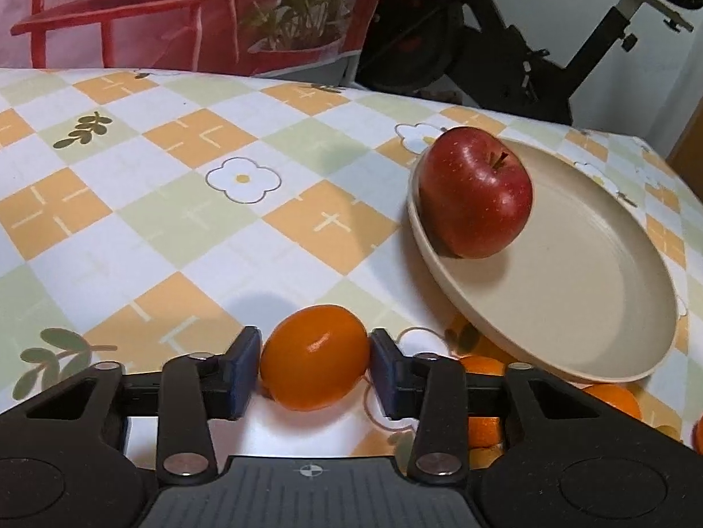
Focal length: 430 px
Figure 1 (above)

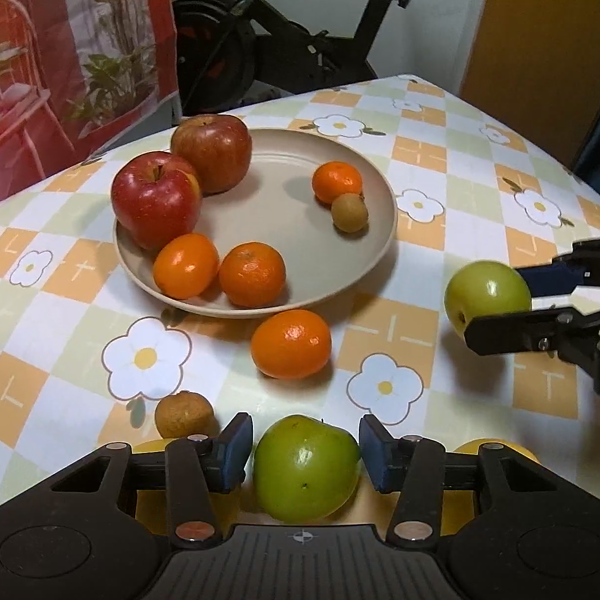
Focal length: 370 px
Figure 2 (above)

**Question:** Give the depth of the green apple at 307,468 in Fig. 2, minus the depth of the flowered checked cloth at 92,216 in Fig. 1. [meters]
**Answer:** -0.074

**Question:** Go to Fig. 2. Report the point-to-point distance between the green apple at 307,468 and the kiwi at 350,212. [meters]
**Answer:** 0.171

